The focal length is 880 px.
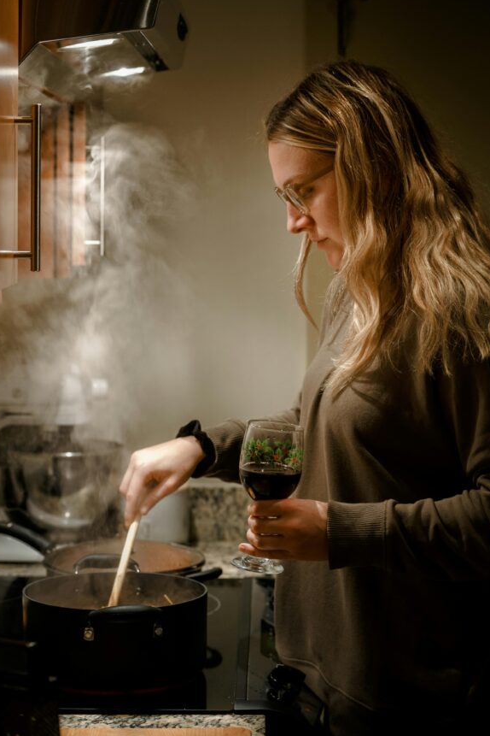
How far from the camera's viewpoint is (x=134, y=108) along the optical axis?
2378 millimetres

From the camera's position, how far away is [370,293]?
1.26 meters

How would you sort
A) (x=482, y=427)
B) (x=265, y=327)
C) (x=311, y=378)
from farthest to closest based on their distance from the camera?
(x=265, y=327), (x=311, y=378), (x=482, y=427)

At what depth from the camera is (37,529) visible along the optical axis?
1986mm

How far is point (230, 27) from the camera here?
7.68 feet

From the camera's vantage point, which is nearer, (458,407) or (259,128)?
(458,407)

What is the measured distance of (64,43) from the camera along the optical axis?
146 cm

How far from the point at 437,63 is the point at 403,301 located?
125cm

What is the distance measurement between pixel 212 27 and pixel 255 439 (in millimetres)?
1528

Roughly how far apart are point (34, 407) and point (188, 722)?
4.27ft

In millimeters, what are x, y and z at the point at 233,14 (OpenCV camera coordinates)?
(-31, -940, 2338)

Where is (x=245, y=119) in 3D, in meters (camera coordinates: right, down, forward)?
(0.00, -0.67, 2.37)

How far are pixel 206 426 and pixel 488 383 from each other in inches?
55.8

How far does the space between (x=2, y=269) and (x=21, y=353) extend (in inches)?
49.6

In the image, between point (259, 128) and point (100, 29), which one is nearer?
point (100, 29)

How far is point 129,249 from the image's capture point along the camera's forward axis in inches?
96.0

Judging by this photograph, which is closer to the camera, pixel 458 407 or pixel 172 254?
pixel 458 407

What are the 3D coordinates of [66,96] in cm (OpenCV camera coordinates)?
(-40, -61, 199)

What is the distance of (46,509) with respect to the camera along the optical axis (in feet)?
6.81

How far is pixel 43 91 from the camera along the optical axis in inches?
73.9

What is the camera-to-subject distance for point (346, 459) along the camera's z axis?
127 cm

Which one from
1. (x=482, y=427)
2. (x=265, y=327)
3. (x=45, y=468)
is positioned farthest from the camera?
(x=265, y=327)

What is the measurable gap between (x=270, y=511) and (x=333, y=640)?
0.85ft
